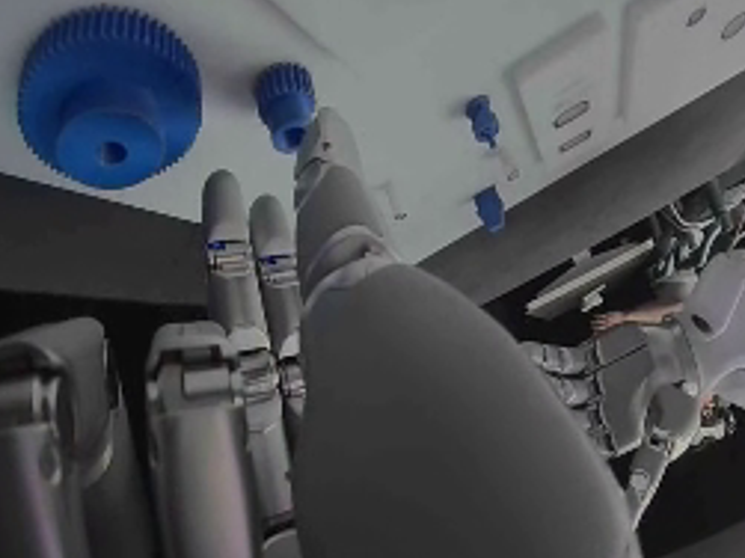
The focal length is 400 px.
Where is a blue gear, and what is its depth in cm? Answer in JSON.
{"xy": [114, 99], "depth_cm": 9.8}
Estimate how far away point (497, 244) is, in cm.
43.7
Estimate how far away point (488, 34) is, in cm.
15.1
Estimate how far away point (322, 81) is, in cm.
14.8
